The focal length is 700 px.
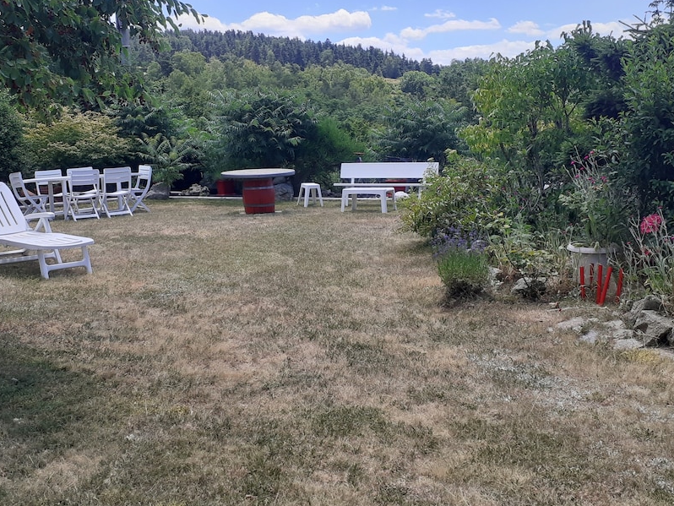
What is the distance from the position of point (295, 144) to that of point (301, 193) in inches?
46.8

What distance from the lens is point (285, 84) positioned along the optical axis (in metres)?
47.5

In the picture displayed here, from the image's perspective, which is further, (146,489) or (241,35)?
(241,35)

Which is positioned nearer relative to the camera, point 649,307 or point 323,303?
point 649,307

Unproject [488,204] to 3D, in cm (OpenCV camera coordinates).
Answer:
(165, -54, 759)

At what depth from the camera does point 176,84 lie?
34.3m

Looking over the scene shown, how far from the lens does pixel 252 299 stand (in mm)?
5759

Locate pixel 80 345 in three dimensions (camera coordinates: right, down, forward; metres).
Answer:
(-1.66, 0.59, 4.51)

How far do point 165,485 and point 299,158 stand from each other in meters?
12.8

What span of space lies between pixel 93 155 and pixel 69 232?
456 cm

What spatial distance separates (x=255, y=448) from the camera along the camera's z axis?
305 cm

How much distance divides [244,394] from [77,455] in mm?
986

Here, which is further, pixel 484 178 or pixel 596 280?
pixel 484 178

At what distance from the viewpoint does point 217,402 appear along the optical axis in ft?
11.7

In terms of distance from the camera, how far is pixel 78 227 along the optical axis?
398 inches

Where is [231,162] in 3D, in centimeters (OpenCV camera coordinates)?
(-227, -193, 1471)

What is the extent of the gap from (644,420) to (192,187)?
13606 mm

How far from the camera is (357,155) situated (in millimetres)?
15670

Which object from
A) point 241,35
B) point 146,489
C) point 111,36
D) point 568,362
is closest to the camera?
point 146,489

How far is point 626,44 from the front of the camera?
613 cm

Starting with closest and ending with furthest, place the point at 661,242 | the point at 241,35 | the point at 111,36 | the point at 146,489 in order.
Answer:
the point at 146,489, the point at 111,36, the point at 661,242, the point at 241,35

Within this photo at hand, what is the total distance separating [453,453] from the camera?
9.89 ft

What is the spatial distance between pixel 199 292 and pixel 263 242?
271cm
